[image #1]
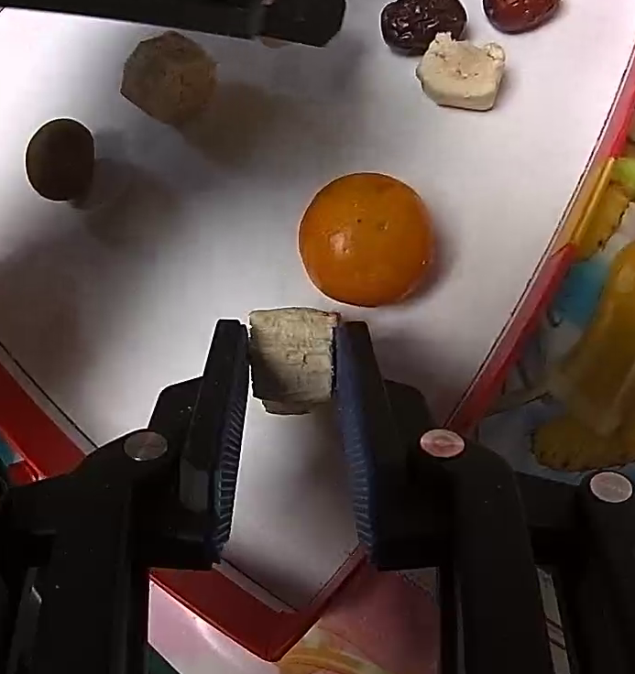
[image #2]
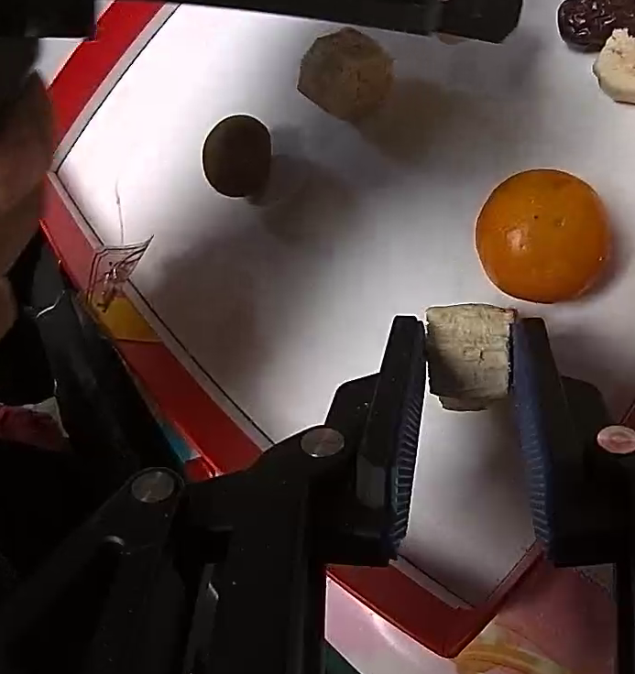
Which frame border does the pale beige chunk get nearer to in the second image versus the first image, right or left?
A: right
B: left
A
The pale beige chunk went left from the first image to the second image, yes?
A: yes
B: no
B
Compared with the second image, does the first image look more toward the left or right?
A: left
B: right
B
